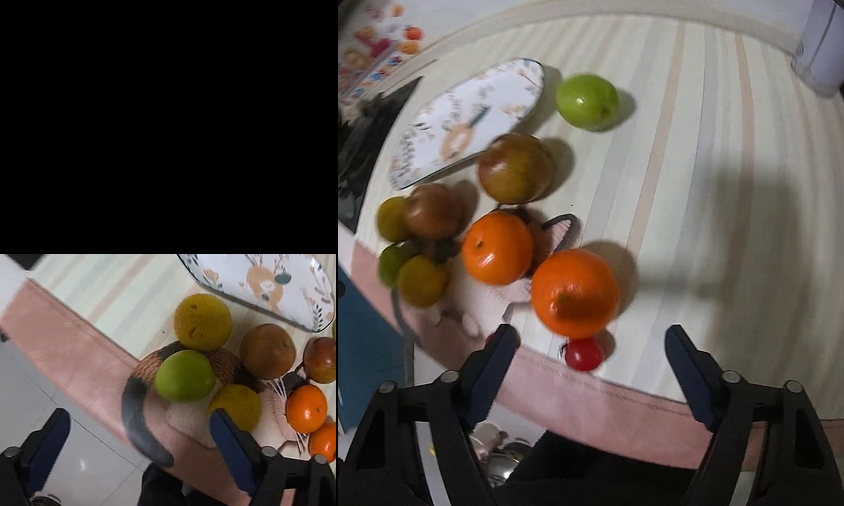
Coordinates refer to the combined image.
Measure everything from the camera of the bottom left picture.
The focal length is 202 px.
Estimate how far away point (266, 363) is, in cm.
17.6
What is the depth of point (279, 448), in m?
0.20
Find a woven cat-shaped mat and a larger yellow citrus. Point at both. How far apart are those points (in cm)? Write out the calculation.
Woven cat-shaped mat: pixel (190, 420), depth ≈ 21.9 cm
Larger yellow citrus: pixel (202, 322), depth ≈ 17.9 cm
Difference in the image plane ≈ 10.6 cm
Depth difference = 21.9 - 17.9 = 4.0 cm
Straight-line distance = √(difference in the image plane² + depth difference²) = √(10.6² + 4.0²) = 11.3 cm
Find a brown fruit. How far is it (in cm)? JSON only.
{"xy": [268, 352], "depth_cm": 17.2}
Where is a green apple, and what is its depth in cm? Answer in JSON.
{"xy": [185, 376], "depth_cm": 18.1}
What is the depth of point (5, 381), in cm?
104.8
